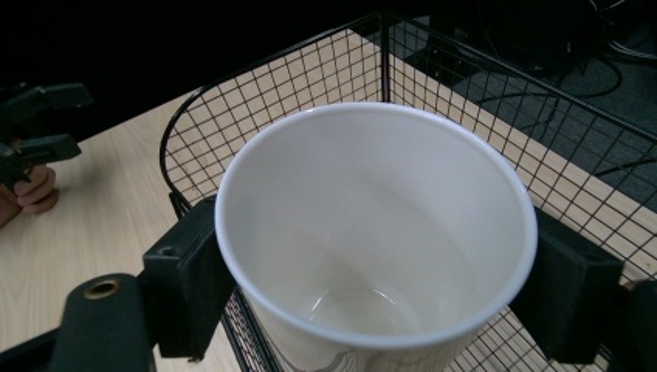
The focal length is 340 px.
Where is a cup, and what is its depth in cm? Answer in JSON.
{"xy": [372, 233], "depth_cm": 12.1}
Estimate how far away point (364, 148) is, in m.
0.092
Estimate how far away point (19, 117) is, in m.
0.354
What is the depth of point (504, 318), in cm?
25.7
